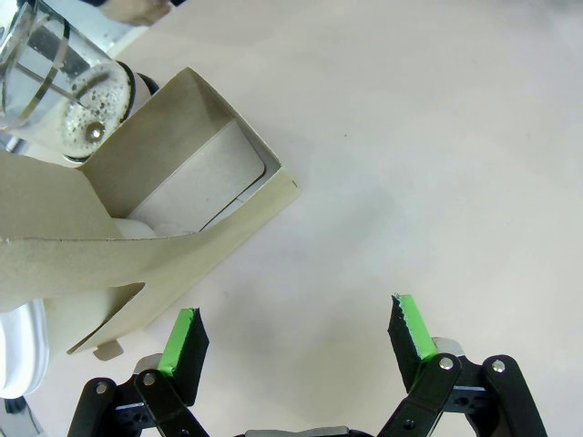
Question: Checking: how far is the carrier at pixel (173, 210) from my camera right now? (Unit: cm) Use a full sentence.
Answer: The carrier at pixel (173, 210) is at a depth of 26.3 centimeters.

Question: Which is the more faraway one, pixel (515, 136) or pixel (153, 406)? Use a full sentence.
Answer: Of pixel (515, 136) and pixel (153, 406), the more distant from the viewpoint is pixel (515, 136).

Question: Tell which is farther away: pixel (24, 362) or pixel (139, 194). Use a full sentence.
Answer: From the camera's viewpoint, the farther of pixel (24, 362) and pixel (139, 194) is pixel (139, 194).

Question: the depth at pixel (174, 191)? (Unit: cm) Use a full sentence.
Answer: From where the picture was taken, pixel (174, 191) is about 26.4 centimeters away.

